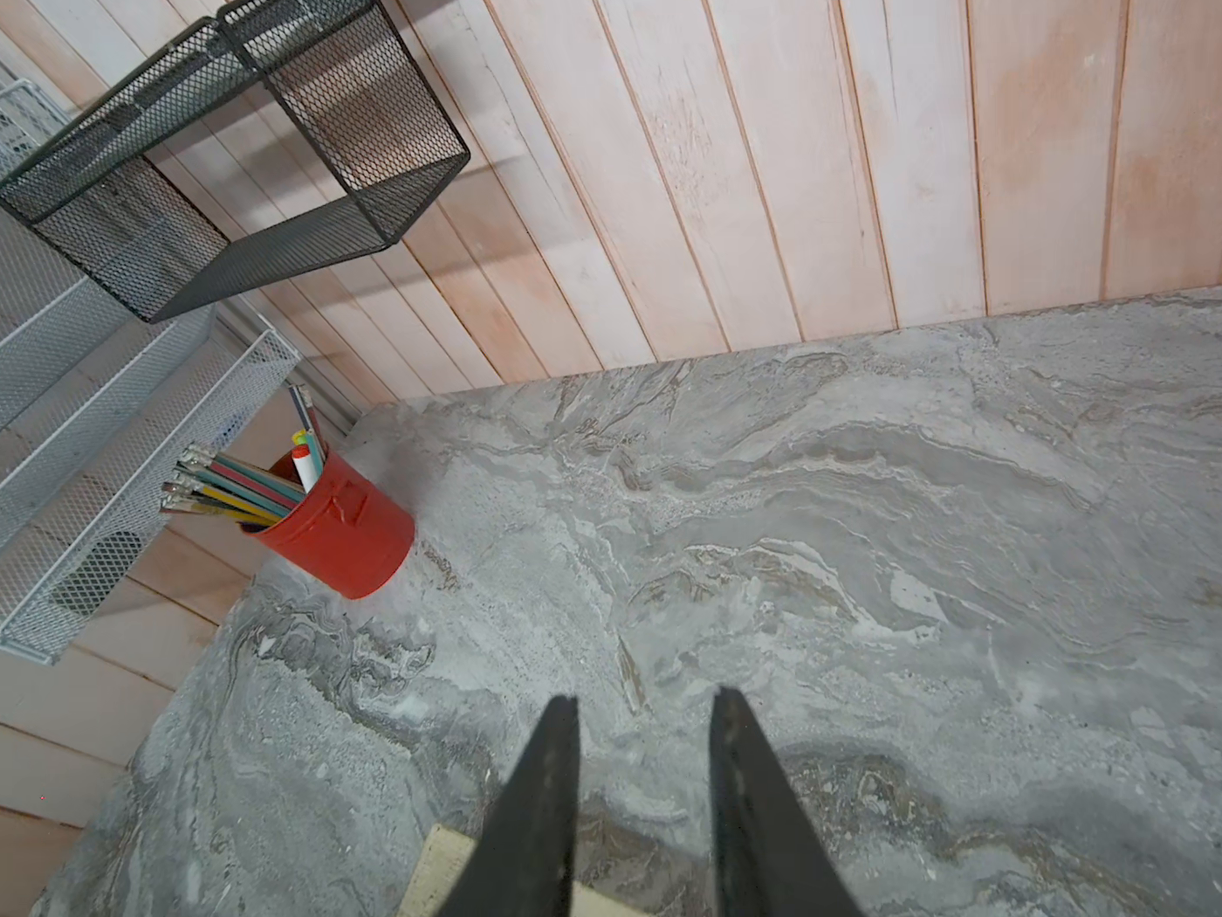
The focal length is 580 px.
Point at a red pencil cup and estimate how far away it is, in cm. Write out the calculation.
Pixel: (343, 535)
Endpoints: (302, 502), (391, 575)
Span in the image = √((391 - 302)² + (575 - 502)²) = 115 px
Actual span ≈ 10.6 cm
Depth = focal length × actual span / span in the image = 580 × 10.6 / 115 = 53.5 cm
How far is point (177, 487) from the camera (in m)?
0.474
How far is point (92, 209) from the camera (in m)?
0.507
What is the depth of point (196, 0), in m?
0.463
